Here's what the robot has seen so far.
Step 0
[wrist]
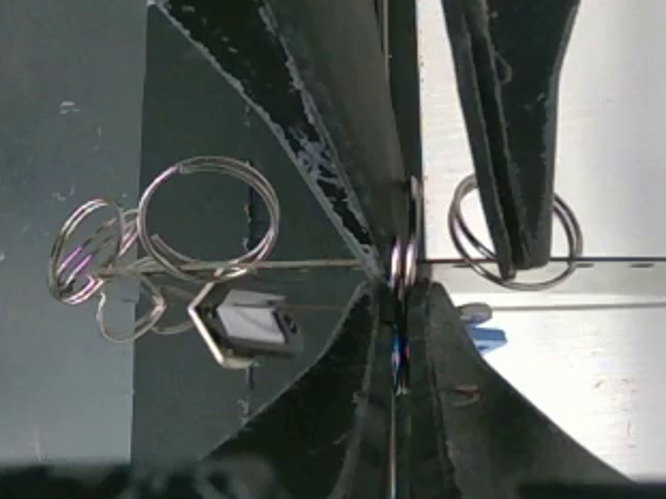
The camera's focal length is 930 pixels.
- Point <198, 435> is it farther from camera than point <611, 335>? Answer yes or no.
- Yes
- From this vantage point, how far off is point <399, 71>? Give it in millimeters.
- 408 mm
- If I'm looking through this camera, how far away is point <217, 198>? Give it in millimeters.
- 443 mm
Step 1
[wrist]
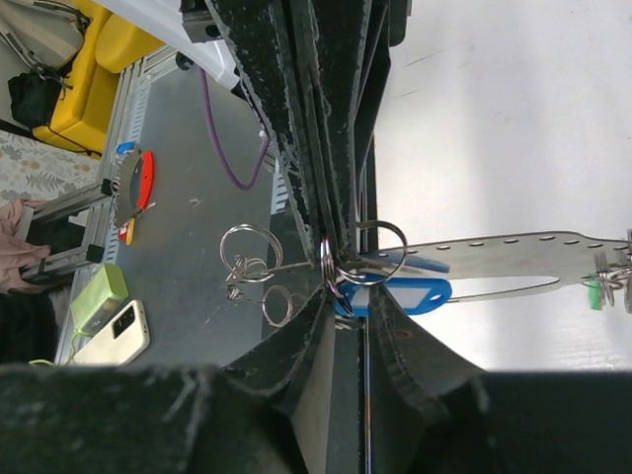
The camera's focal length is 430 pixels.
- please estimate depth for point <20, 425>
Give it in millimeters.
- 33 mm
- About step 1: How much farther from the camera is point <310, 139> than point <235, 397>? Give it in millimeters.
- 77 mm
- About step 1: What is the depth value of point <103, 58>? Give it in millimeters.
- 2191 mm
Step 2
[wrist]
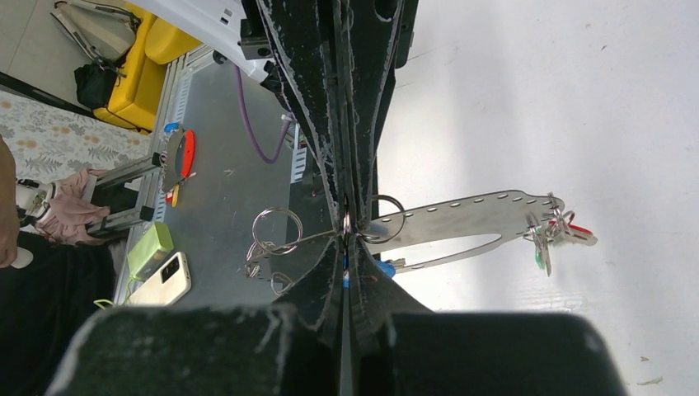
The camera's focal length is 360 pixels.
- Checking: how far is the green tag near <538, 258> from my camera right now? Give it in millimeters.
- 337 mm
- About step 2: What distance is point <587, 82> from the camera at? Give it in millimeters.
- 373 mm
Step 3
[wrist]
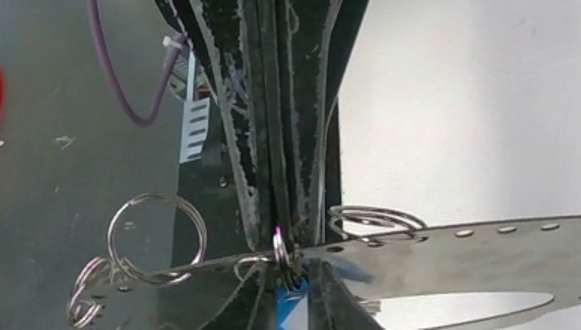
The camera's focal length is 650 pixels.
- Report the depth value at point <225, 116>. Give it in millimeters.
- 126 mm
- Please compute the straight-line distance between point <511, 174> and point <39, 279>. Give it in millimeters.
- 427 mm
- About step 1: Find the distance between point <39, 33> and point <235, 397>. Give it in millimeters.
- 2826 mm
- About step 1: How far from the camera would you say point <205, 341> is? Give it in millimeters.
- 548 mm
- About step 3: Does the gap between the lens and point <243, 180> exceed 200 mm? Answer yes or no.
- No
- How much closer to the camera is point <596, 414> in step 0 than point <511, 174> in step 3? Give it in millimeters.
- 55 mm
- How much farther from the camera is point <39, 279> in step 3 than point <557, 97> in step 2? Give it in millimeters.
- 210 mm
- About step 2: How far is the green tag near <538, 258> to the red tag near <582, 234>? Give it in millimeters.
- 43 mm
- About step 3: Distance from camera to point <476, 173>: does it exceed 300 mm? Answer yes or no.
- Yes
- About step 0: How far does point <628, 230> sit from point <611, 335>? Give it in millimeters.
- 41 mm
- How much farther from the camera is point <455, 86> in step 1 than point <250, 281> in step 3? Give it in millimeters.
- 321 mm
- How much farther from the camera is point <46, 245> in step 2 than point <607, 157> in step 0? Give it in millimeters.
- 511 mm
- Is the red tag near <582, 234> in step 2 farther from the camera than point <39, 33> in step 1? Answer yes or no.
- No
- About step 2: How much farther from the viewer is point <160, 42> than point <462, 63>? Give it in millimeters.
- 1616 mm
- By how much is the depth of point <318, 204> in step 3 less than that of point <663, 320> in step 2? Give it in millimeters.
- 153 mm
